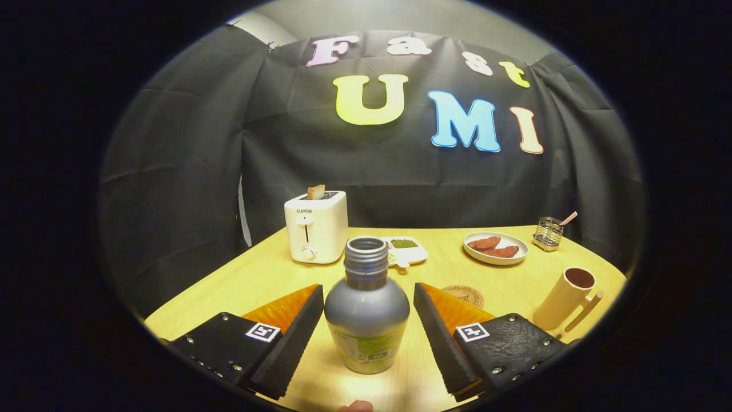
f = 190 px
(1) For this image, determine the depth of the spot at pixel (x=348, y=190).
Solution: 0.674 m
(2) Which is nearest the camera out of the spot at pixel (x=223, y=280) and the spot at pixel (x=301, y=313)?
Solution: The spot at pixel (x=301, y=313)
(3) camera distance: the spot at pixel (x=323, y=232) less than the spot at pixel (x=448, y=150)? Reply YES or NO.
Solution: YES
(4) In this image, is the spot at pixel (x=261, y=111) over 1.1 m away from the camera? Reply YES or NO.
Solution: NO
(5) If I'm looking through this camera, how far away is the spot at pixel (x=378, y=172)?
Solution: 0.657 m
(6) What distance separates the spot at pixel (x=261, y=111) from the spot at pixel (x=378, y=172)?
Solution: 0.620 m
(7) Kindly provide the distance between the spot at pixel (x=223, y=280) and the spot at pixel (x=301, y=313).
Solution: 0.342 m
